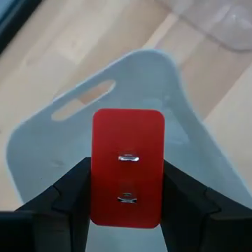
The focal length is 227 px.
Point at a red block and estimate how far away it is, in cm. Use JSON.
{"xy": [127, 166], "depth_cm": 8.6}
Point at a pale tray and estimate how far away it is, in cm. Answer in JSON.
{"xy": [42, 146], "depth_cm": 24.4}
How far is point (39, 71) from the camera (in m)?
0.268
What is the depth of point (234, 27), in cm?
21.7
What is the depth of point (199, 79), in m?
0.218
